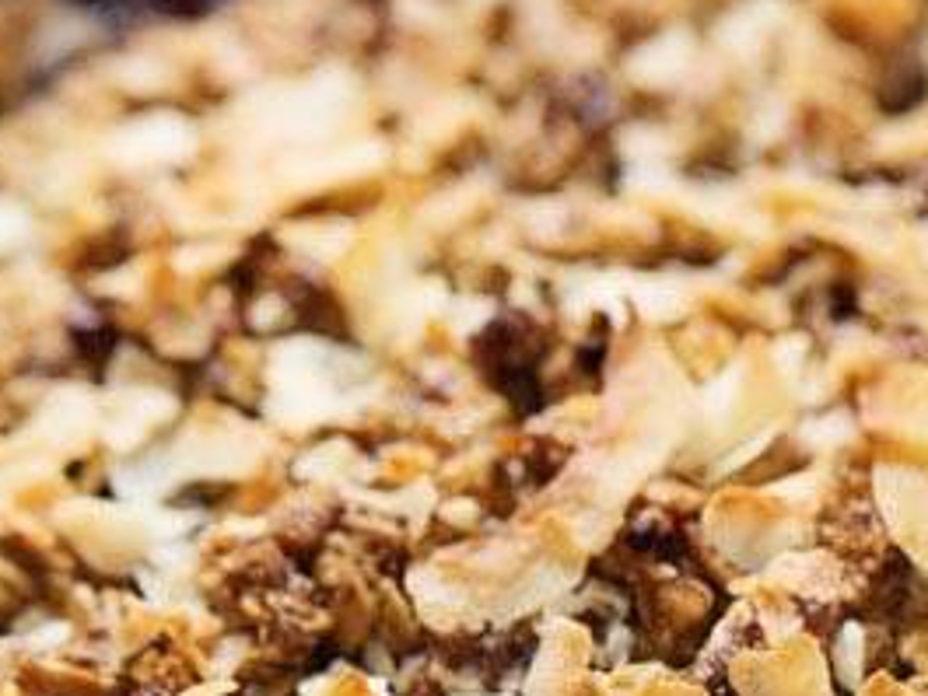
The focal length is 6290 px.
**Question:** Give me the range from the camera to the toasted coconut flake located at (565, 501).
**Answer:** 56.8 cm

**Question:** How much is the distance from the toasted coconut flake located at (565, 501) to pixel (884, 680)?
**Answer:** 3.5 cm

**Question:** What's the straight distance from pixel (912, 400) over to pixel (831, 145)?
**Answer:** 4.5 cm

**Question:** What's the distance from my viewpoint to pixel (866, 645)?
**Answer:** 56.2 cm

